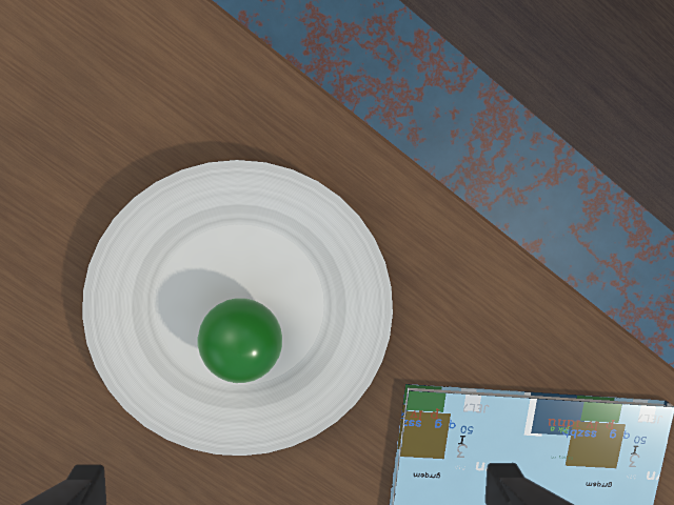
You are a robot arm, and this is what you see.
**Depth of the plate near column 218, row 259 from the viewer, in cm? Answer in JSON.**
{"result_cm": 39.2}

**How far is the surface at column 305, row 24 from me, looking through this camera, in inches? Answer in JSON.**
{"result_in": 44.7}

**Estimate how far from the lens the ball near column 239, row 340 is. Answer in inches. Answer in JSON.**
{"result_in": 14.0}

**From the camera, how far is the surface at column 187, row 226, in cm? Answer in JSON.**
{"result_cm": 38.2}

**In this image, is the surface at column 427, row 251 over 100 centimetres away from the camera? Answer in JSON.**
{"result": false}

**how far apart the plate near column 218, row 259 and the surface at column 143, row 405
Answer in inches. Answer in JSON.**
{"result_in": 3.7}

